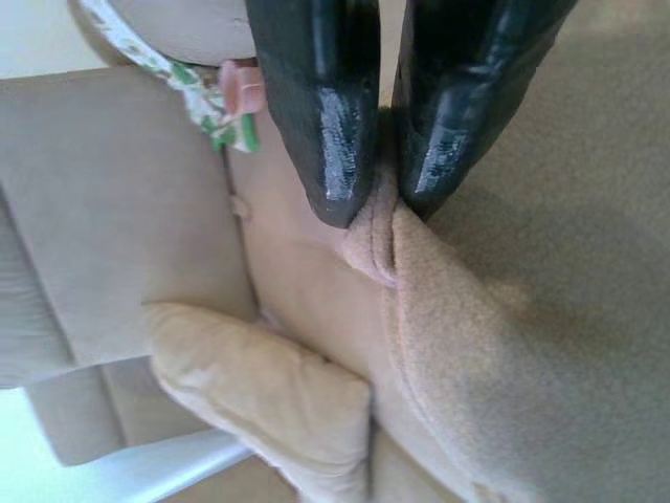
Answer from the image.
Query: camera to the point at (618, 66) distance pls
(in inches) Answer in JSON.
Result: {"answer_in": 4.0}
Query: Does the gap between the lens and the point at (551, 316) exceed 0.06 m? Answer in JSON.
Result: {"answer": true}
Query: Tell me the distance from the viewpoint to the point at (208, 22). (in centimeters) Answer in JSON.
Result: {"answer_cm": 40.2}
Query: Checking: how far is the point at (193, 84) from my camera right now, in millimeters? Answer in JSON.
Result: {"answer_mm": 650}
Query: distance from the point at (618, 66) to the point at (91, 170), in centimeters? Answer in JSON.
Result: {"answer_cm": 87.5}
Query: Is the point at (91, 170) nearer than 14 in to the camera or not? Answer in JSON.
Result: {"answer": false}
